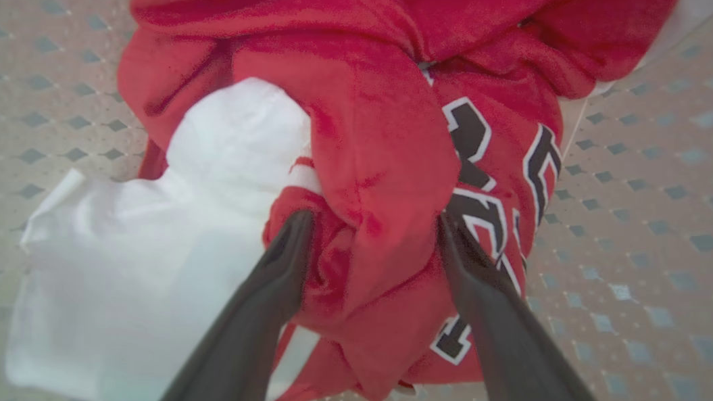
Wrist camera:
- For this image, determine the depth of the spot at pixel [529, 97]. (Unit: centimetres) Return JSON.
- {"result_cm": 16.4}
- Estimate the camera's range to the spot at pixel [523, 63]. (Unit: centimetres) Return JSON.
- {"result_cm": 16.8}
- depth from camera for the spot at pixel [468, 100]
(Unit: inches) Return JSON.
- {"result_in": 6.1}
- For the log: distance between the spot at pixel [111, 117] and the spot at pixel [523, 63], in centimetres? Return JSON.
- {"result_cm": 20.5}
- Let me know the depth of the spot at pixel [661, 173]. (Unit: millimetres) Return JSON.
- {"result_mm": 169}
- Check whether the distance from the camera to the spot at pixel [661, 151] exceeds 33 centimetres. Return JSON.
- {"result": false}
